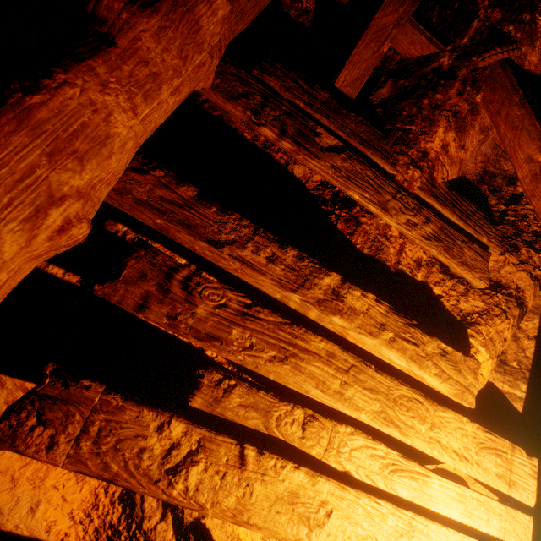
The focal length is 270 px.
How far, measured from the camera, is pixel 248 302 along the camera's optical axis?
112 centimetres

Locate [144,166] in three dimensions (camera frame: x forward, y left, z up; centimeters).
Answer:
(108, 50, 41)

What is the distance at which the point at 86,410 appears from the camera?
86 cm

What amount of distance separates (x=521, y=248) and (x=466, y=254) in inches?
17.7

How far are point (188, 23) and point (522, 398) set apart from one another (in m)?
2.72

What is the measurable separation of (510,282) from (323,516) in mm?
1711

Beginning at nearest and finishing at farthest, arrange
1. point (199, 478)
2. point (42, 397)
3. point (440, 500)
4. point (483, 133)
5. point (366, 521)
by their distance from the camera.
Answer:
1. point (42, 397)
2. point (199, 478)
3. point (366, 521)
4. point (440, 500)
5. point (483, 133)

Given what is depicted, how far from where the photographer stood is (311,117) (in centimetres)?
149

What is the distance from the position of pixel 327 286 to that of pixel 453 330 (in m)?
0.97

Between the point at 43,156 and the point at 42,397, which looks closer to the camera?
the point at 43,156

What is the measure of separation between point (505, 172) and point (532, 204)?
0.54 m

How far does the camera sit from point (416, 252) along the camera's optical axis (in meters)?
1.73

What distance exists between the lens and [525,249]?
1.74 m

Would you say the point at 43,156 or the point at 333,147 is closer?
the point at 43,156

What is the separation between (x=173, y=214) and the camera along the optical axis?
108 centimetres

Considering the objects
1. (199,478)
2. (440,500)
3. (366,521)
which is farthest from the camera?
(440,500)

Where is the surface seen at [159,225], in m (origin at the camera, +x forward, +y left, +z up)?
(1.07, 0.44, 0.18)

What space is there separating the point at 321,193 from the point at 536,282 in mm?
1482

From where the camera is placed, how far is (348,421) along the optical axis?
148cm

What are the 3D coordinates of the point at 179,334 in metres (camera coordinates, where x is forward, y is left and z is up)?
(1.01, 0.34, -0.24)

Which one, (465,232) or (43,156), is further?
(465,232)

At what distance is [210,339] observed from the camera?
3.40ft

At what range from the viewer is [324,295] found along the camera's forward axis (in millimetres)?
1233
